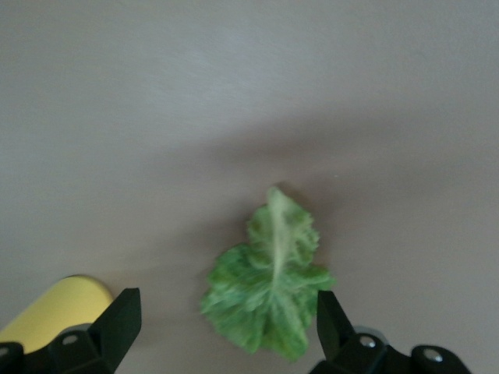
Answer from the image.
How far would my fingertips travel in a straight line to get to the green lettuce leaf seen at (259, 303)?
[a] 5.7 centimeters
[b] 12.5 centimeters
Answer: [b]
